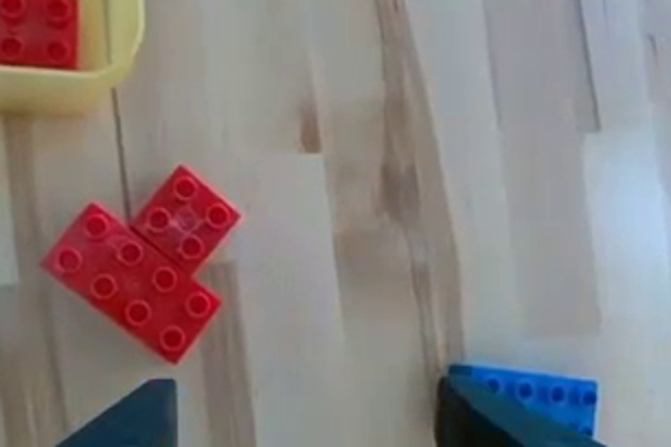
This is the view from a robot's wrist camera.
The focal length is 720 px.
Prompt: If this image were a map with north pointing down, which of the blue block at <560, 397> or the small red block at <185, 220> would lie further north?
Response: The blue block.

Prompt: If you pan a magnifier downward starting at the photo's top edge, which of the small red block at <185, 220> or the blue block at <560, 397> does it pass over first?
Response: The small red block.

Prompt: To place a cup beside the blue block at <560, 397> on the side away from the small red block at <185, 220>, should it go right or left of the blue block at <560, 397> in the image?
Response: Right.

